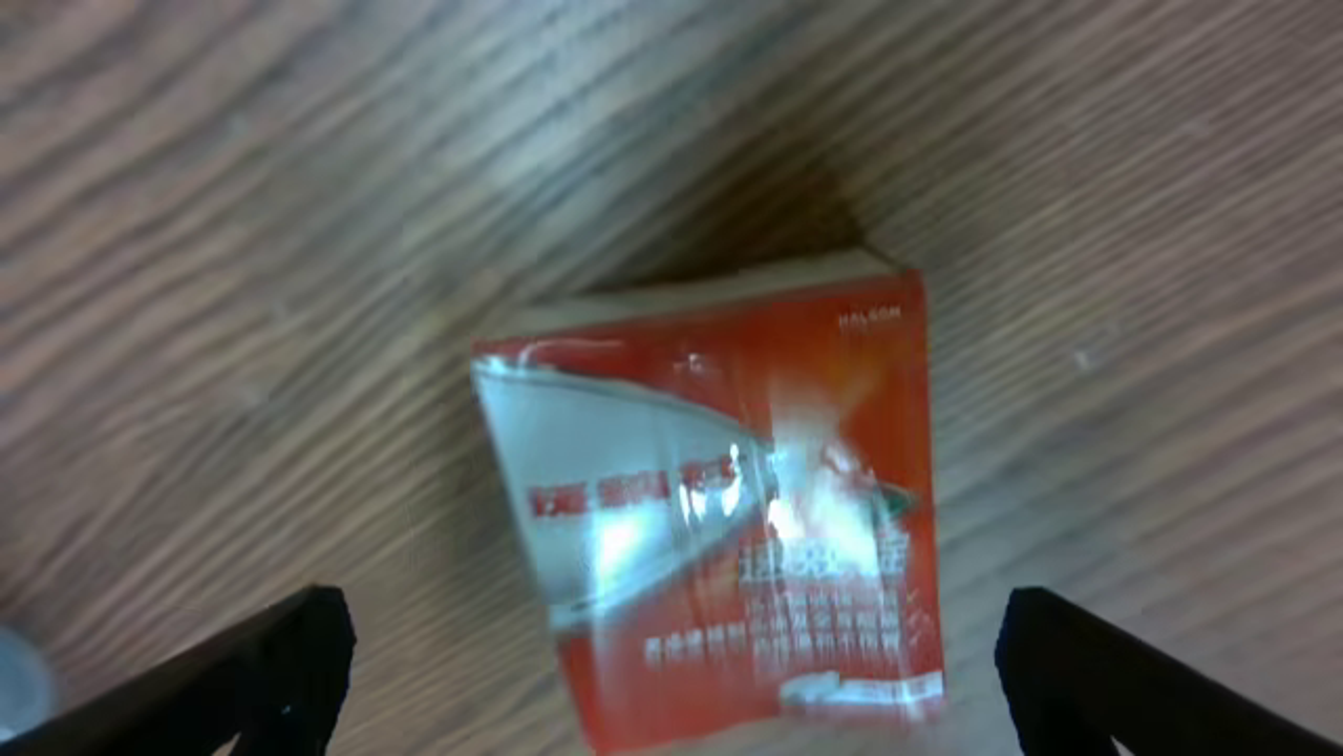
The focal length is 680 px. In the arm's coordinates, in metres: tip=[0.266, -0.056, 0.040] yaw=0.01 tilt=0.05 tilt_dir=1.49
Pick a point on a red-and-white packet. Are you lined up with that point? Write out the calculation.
Red-and-white packet: pixel (710, 427)
Spot straight below the gripper: (664, 532)
Offset right in the image ≈ 0.007 m
Offset up in the image ≈ 0.020 m
Image right, in the arm's axes = (cos(yaw), sin(yaw)) = (cos(0.01), sin(0.01)) = (1.000, 0.010)
Image up, in the arm's axes = (-sin(yaw), cos(yaw)) = (-0.010, 1.000)
Move = offset right × image right + offset up × image up = 0.007 × (1.000, 0.010) + 0.020 × (-0.010, 1.000) = (0.007, 0.020) m
Target = tip + move = (0.266, -0.056) + (0.007, 0.020) = (0.273, -0.036) m
Distance to move = √(0.007² + 0.020²) = 0.021 m
Lined up (within 0.02 m)? 0.021 ≥ 0.02, so no
